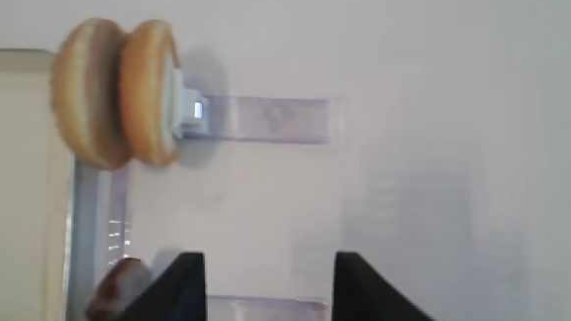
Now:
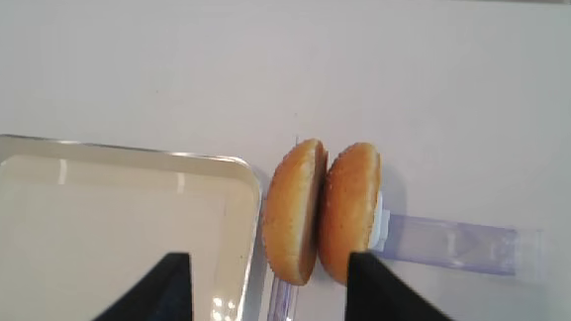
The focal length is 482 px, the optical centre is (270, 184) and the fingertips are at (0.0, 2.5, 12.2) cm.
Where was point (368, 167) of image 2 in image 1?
[150, 44]
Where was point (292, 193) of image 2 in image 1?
[67, 74]
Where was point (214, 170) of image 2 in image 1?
[15, 65]
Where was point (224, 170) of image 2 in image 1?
[29, 64]
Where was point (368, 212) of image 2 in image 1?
[153, 88]
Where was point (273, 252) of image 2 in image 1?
[68, 137]
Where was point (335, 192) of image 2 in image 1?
[123, 72]
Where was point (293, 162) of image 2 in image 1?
[70, 43]
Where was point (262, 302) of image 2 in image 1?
[100, 197]
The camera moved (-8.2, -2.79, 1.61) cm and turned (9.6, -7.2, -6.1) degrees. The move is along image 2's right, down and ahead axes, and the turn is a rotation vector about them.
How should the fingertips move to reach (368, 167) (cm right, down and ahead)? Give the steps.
Same point in image 1: (150, 44)
Lens distortion: small
With the camera's turn undone = (150, 44) rotated by (-9.6, 7.2, 6.1) degrees = (226, 122)
Shift in x = 226 - 368 = -142 px
Pixels from centre = 226 - 270 = -44 px
Depth = (focal length * move right - pixels from centre * move ahead) / shift = (482 * (-8.2) - (-44) * 1.61) / (-142) = (-3952.4 - (-70.84)) / (-142) = -3881.56 / (-142) = 27.3 cm
Right of the camera = (x - centre x) * depth / focal length = (368 - 270) * 27.3 / 482 = 5.6 cm
Down from the camera = (y - centre y) * depth / focal length = (167 - 184) * 27.3 / 482 = -1.0 cm
Offset = (right, down, depth) - fingertips = (5.6, -1.0, 27.3) - (0.0, 2.5, 12.2) = (5.6, -3.5, 15.1) cm
Between the fingers? no
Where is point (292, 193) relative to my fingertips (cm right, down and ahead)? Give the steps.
Same point in image 1: (67, 74)
Lens distortion: small
With the camera's turn undone = (67, 74) rotated by (-9.6, 7.2, 6.1) degrees = (147, 143)
Shift in x = 147 - 292 = -145 px
Pixels from centre = 147 - 270 = -123 px
Depth = (focal length * move right - pixels from centre * move ahead) / shift = (482 * (-8.2) - (-123) * 1.61) / (-145) = (-3952.4 - (-198.03)) / (-145) = -3754.37 / (-145) = 25.9 cm
Right of the camera = (x - centre x) * depth / focal length = (292 - 270) * 25.9 / 482 = 1.2 cm
Down from the camera = (y - centre y) * depth / focal length = (193 - 184) * 25.9 / 482 = 0.5 cm
Offset = (right, down, depth) - fingertips = (1.2, 0.5, 25.9) - (0.0, 2.5, 12.2) = (1.2, -2.0, 13.7) cm
Between the fingers? no
